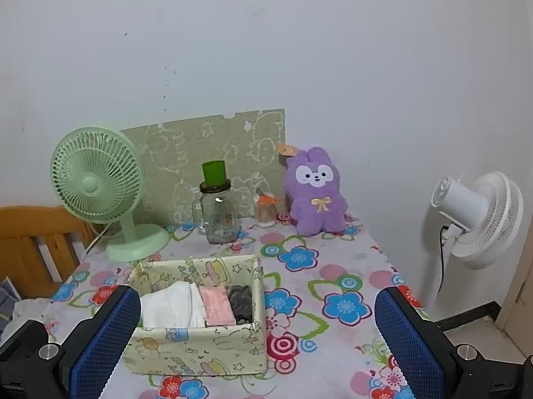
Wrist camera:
To reach the pink cloth at (215, 296), the purple plush rabbit would have to move horizontally in the image, toward the left.
To reach the purple plush rabbit, the fabric storage bin at (217, 350) would have to move horizontally in the image, toward the right.
Vertical direction of the white cloth at (177, 304) from the white fan in the frame: down
To be in the horizontal centre of the wrist-camera image, the white cloth at (177, 304) would need to be nudged to the right.
Which way the white cloth at (177, 304) moves to reach the white fan, left or right in the image: right.
